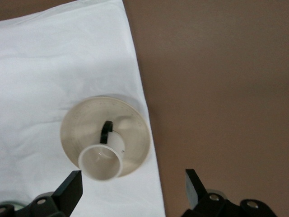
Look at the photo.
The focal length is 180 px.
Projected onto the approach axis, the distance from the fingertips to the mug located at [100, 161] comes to 11.4 inches.
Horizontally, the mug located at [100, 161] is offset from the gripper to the left.
